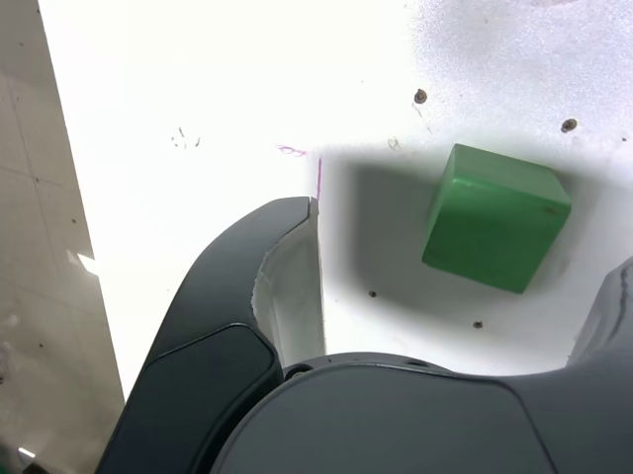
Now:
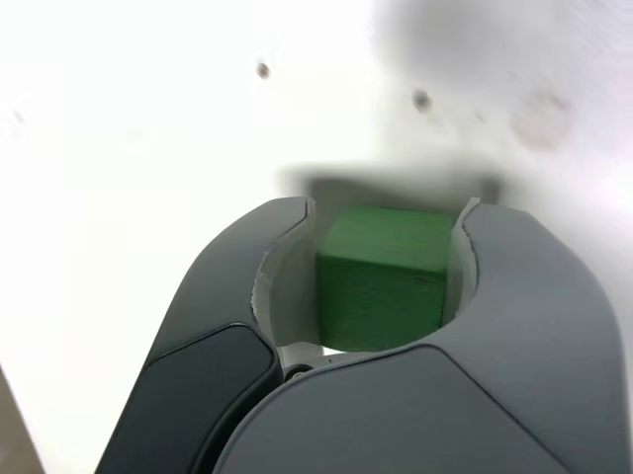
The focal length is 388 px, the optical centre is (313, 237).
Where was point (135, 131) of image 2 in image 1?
[287, 145]
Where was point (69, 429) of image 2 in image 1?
hidden
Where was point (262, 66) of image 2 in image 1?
[420, 92]
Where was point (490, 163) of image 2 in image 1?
[628, 180]
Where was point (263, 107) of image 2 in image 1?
[415, 127]
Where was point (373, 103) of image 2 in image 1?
[521, 126]
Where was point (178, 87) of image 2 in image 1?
[337, 108]
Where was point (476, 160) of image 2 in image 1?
[614, 178]
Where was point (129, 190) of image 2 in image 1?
[271, 196]
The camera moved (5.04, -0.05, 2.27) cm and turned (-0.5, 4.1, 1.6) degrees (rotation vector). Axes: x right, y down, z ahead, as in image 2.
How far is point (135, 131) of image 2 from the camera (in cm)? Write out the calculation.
Match in image 1: (287, 145)
Lens distortion: small
Corrected for the turn = (287, 145) rotated by (0.5, -4.1, -1.6) degrees = (256, 142)
Disparity in x = 256 - 135 = 121 px
Pixels from centre = 256 - 313 = -57 px
Depth = (focal length * move right - pixels from centre * move ahead) / disparity = (388 * 5.04 - (-57) * 2.27) / 121 = (1955.52 - (-129.39)) / 121 = 2084.91 / 121 = 17.2 cm
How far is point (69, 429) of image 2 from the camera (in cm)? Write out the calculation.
Match in image 1: hidden, so can't triangulate
Depth by eye: about 32.2 cm
